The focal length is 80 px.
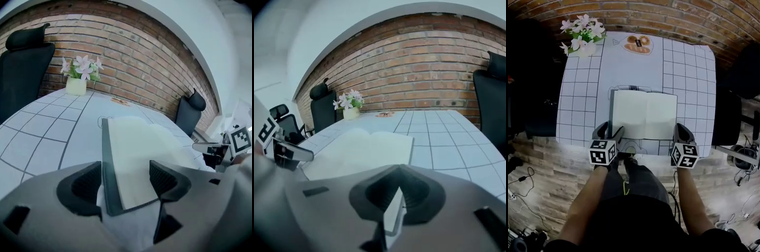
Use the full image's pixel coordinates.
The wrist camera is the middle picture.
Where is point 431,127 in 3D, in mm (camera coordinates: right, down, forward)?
(177, 7, 236)

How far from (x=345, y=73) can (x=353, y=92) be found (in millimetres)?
356

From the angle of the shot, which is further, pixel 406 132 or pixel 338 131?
pixel 338 131

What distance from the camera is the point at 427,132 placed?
222mm

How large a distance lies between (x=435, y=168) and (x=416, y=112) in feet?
1.20

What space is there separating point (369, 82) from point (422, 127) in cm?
53.9

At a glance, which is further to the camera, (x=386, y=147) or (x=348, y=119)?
(x=348, y=119)

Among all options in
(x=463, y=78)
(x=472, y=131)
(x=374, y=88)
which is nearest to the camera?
(x=472, y=131)

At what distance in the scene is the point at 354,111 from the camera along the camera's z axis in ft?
1.82

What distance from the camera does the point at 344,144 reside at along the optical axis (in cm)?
27.3

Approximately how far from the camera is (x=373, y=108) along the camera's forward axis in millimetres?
677

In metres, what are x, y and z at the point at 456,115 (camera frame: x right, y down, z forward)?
(0.366, -0.051, 0.268)

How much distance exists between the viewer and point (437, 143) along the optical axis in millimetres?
162

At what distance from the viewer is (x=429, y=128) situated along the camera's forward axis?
238 mm

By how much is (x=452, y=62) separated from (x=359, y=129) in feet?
2.14

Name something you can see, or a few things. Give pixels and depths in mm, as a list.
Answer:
- notebook [360, 150]: 225 mm

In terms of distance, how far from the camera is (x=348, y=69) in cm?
63.0

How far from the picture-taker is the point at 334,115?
698 mm
